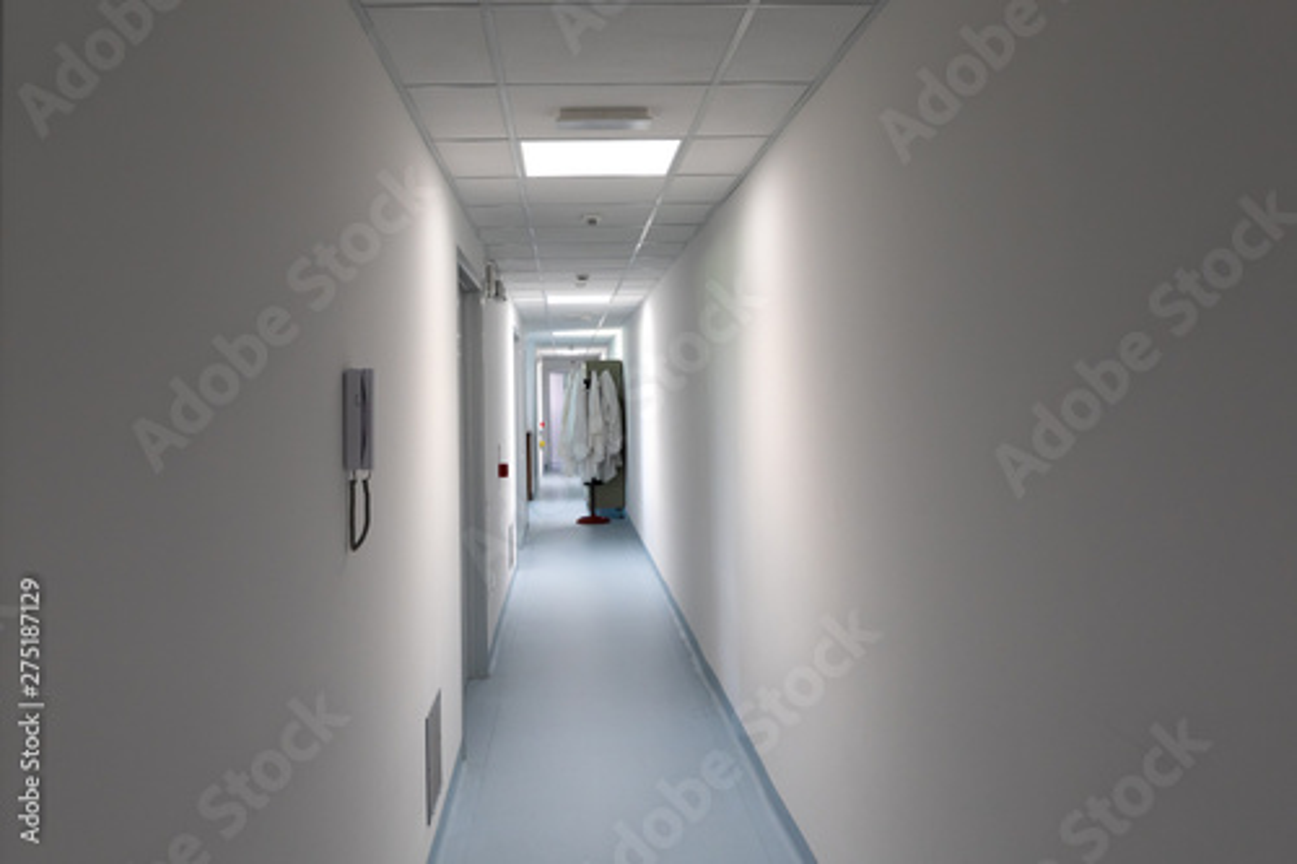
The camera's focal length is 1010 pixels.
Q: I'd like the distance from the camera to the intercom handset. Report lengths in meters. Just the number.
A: 2.44
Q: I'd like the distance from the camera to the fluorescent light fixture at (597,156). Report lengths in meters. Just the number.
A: 3.76
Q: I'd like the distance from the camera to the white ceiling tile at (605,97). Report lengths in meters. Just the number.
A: 3.14
